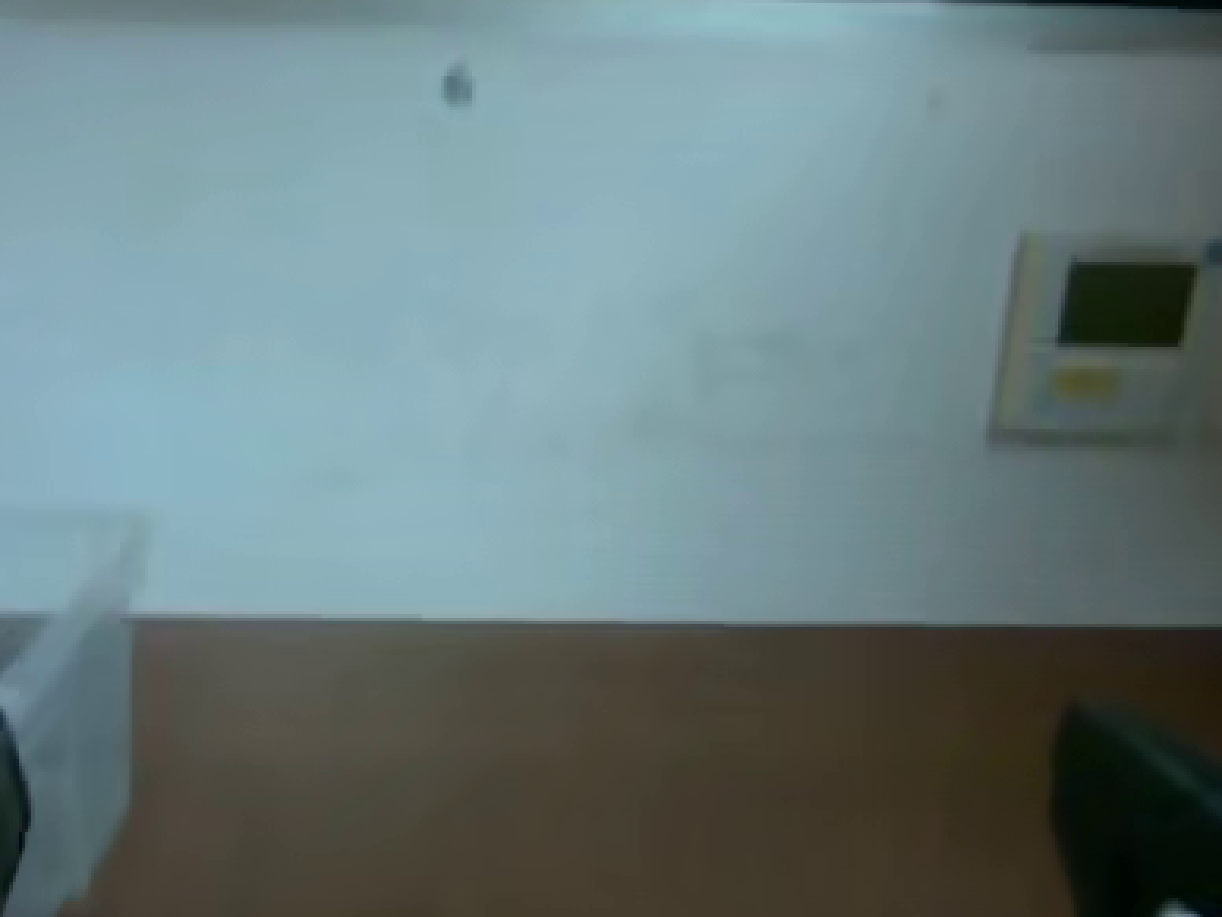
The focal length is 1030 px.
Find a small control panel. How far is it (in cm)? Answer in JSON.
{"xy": [1122, 338], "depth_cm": 60.1}
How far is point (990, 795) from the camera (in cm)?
50.1
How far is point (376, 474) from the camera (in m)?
0.634
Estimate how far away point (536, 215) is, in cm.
59.0
